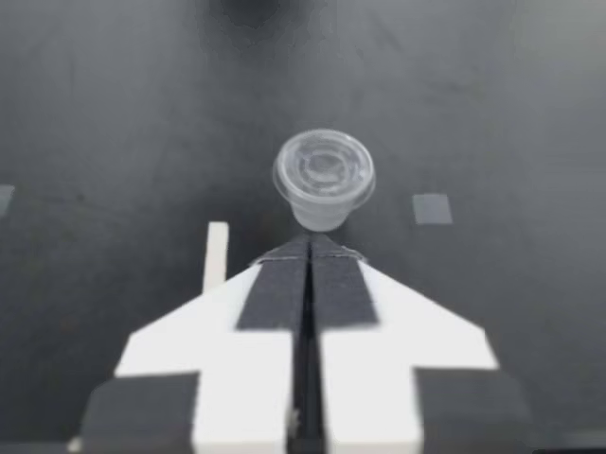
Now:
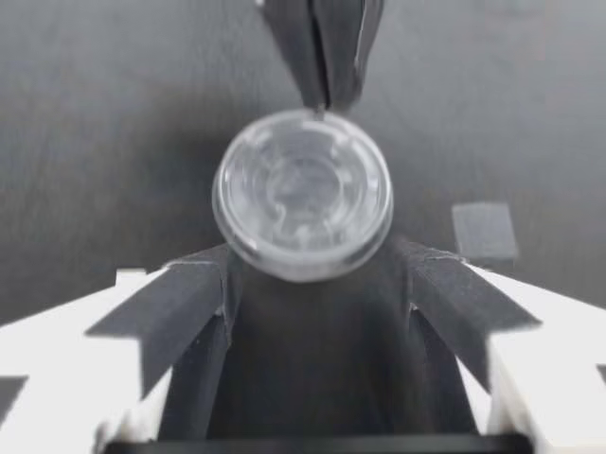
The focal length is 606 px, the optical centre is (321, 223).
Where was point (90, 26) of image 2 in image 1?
[192, 88]
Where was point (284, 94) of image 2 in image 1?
[310, 128]
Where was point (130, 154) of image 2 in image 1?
[218, 158]
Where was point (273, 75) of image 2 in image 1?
[303, 118]
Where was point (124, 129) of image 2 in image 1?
[214, 145]
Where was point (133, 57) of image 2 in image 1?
[218, 106]
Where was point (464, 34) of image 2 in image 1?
[420, 98]
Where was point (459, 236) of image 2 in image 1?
[414, 209]
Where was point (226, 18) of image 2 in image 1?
[275, 85]
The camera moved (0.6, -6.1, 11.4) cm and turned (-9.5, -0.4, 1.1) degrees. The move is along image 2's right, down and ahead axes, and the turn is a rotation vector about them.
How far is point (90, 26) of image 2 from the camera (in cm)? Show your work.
In image 1: (192, 88)
Lens distortion: small
Corrected for the turn = (192, 88) rotated by (9.5, 0.4, -1.1) degrees = (186, -20)
Disparity in x = 186 - 90 = 96 px
Pixels from centre = 186 - 321 = -135 px
Depth = (focal length * move right - pixels from centre * move ahead) / disparity = (606 * 0.6 - (-135) * 11.4) / 96 = (363.6 - (-1539)) / 96 = 1902.6 / 96 = 19.8 cm
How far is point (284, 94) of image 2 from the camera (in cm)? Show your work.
In image 1: (310, 128)
Lens distortion: small
Corrected for the turn = (310, 128) rotated by (9.5, 0.4, -1.1) degrees = (311, 22)
Disparity in y = 22 - 94 = -72 px
Pixels from centre = 22 - 223 = -201 px
Depth = (focal length * move down - pixels from centre * move ahead) / disparity = (606 * (-6.1) - (-201) * 11.4) / (-72) = (-3696.6 - (-2291.4)) / (-72) = -1405.2 / (-72) = 19.5 cm
